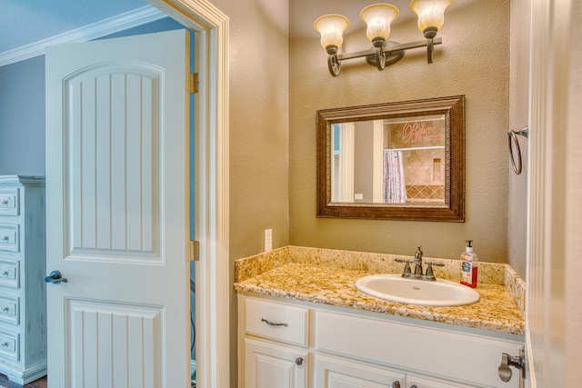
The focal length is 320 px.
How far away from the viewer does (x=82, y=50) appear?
1.53m

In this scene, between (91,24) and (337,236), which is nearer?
(337,236)

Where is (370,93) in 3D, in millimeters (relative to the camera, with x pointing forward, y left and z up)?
(1790, -450, 570)

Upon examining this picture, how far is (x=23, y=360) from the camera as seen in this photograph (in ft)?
7.46

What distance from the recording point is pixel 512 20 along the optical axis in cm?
146

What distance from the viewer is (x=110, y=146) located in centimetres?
149

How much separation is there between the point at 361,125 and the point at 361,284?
886 millimetres

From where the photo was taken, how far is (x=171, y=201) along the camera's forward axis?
1420mm

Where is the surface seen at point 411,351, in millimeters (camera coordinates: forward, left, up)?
(1196, -455, -594)

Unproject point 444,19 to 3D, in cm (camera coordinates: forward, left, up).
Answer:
(163, -79, 90)

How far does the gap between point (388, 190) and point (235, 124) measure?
0.89 meters

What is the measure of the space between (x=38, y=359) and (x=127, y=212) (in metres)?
1.82

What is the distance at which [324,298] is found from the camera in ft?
4.37

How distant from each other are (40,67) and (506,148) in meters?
3.50

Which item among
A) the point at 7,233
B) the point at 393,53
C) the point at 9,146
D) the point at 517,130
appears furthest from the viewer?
the point at 9,146

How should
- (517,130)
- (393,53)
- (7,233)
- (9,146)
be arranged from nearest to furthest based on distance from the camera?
(517,130) < (393,53) < (7,233) < (9,146)

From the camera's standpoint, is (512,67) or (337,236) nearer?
(512,67)

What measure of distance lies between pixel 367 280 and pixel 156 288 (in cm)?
99

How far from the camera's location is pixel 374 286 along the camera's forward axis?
5.13 feet

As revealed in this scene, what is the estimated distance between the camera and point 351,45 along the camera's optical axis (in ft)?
6.02

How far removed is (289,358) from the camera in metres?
1.41

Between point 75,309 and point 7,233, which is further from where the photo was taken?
point 7,233

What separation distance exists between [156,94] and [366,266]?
1.39m
